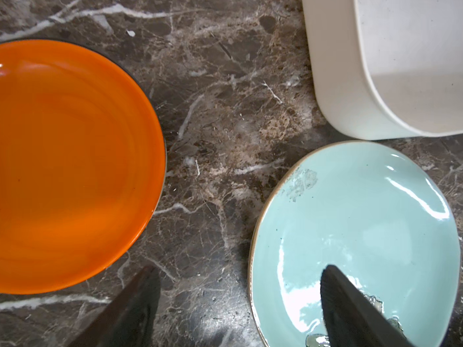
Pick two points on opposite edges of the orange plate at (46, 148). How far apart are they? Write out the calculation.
Real span ≈ 15.0 cm
Edge pixels: (46, 40), (46, 291)
Apparent span = 291 - 40 = 251 px
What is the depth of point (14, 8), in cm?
17.0
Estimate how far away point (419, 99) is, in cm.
23.2
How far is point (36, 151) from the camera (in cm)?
15.4
